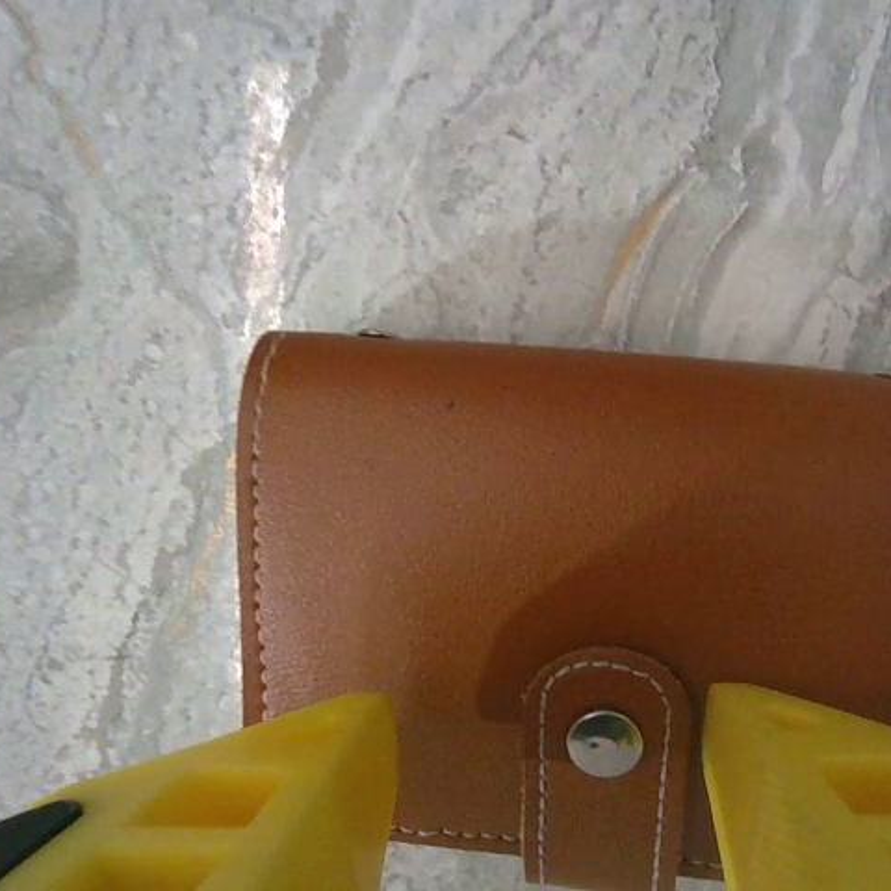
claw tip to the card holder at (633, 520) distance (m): 0.029
